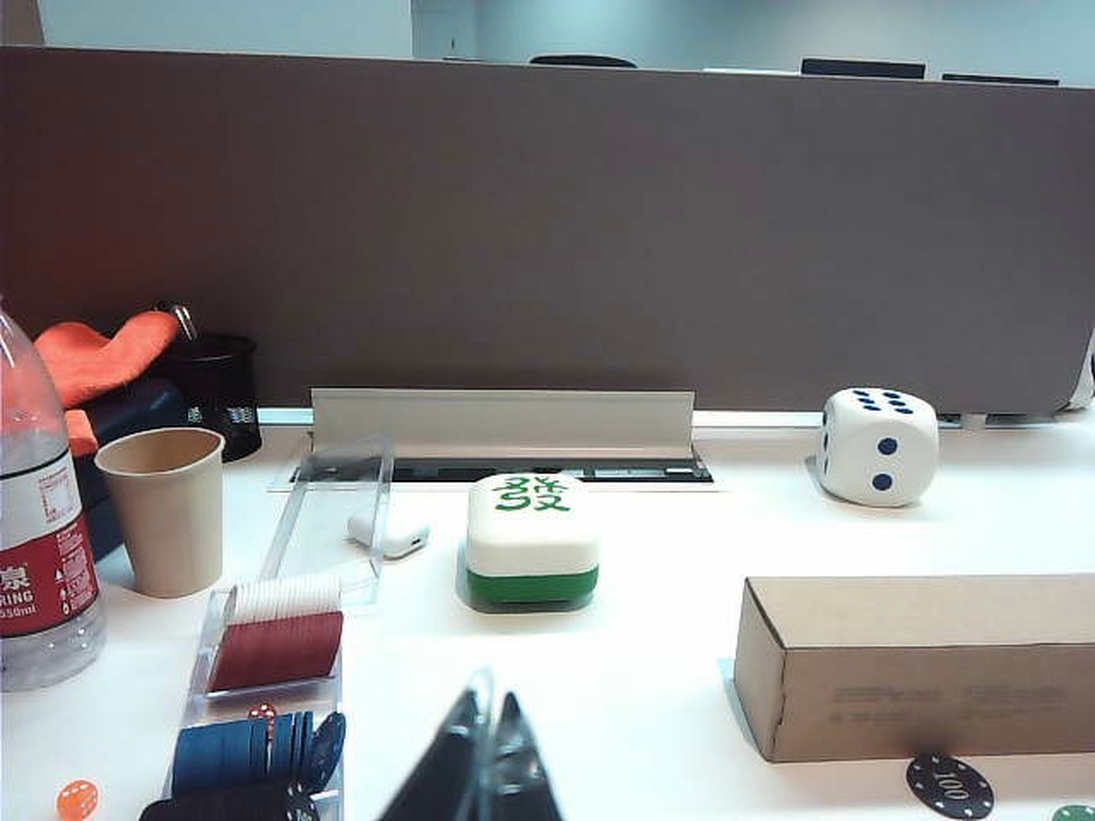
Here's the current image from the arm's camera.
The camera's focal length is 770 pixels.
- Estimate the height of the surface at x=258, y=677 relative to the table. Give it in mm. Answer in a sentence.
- The surface at x=258, y=677 is 22 mm above the table.
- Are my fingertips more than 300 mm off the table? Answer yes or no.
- No
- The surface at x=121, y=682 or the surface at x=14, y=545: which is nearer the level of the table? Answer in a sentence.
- The one that's lower is the surface at x=121, y=682.
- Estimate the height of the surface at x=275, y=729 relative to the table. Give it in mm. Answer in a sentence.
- Relative to the table, the height of the surface at x=275, y=729 is 39 mm.
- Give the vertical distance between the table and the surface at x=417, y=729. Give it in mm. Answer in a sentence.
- Relative to the table, the height of the surface at x=417, y=729 is 0 mm.
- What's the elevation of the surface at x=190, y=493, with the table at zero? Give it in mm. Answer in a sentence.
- Measured up from the table, the surface at x=190, y=493 is at 73 mm.
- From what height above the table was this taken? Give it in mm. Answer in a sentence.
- The lens's height over the table is 294 mm.
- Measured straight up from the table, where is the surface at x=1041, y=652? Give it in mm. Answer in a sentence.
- Measured up from the table, the surface at x=1041, y=652 is at 61 mm.
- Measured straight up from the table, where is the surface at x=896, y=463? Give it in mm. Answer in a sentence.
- Measured up from the table, the surface at x=896, y=463 is at 40 mm.
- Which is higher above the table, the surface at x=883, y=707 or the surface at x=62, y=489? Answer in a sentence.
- Of the surface at x=883, y=707 and the surface at x=62, y=489, the surface at x=62, y=489 is higher.
